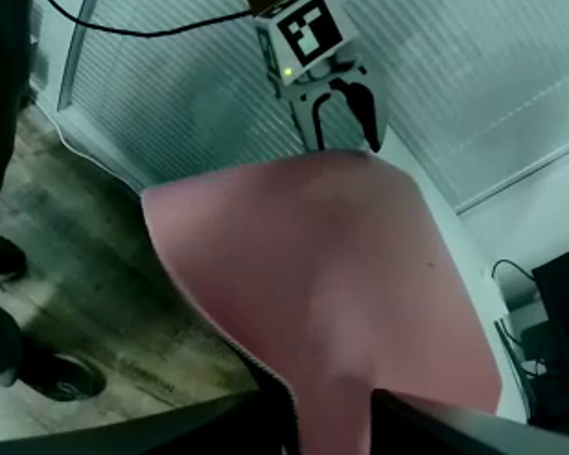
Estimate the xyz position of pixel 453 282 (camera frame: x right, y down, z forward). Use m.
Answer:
(0.248, 0.078, 0.356)

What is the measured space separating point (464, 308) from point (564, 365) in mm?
269

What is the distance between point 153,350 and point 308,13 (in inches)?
35.21

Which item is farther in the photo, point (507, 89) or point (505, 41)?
point (507, 89)

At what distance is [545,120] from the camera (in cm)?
45.9

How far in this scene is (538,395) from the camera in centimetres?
36.7

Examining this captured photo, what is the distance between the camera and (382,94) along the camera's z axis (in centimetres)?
33.2

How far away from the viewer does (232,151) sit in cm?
84.3

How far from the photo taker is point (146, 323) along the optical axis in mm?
814

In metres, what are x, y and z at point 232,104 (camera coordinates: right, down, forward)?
(-0.145, -0.337, 0.751)

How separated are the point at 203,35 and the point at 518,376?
1087 mm

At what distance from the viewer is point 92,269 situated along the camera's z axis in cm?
79.4

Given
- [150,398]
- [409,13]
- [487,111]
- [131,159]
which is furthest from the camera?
[131,159]

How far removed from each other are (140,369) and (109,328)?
0.489 feet

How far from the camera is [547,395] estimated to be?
0.35 meters

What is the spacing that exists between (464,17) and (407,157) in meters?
0.32

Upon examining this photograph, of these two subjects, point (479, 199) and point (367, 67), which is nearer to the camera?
point (367, 67)

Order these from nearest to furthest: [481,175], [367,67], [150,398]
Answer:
1. [367,67]
2. [481,175]
3. [150,398]

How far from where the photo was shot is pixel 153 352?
2.553ft

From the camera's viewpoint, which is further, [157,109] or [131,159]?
[131,159]

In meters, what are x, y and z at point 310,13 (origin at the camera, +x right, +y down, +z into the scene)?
(0.018, -0.214, 0.248)

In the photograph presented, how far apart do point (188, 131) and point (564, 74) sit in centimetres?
98.0

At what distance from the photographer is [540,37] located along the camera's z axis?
1.220 feet
